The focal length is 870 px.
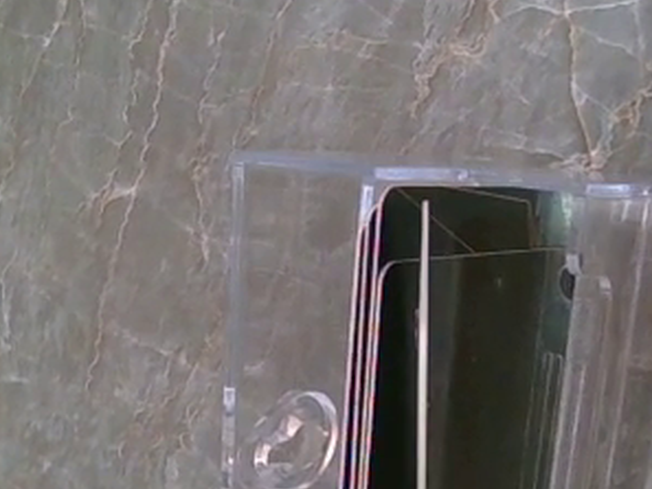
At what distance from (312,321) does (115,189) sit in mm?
79

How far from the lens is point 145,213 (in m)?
0.27

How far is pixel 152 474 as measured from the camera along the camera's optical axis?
282 mm

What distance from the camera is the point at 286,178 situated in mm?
246

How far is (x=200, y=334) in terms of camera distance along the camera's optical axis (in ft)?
0.87

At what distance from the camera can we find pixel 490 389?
0.463ft

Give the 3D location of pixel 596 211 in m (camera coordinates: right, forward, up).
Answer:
(0.064, 0.201, 0.008)

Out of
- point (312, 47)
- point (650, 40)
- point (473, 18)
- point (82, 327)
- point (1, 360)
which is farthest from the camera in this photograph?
point (1, 360)

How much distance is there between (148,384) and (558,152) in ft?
0.49

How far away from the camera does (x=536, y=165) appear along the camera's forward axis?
0.21 metres

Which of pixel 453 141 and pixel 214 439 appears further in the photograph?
pixel 214 439

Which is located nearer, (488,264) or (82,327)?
(488,264)

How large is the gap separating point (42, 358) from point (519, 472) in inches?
7.88

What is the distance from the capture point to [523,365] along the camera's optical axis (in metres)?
0.15

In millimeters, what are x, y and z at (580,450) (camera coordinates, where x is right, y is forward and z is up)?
(63, 205, -51)

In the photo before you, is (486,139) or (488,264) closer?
(488,264)

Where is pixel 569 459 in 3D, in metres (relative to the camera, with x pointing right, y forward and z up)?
(0.061, 0.206, -0.053)

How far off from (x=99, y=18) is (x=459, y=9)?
0.12m

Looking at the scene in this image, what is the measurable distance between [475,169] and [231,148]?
0.07 meters

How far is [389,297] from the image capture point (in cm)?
12.0

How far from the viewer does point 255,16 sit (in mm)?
246

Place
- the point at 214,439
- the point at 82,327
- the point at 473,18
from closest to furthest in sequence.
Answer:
1. the point at 473,18
2. the point at 214,439
3. the point at 82,327

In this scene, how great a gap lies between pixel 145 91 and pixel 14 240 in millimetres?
77
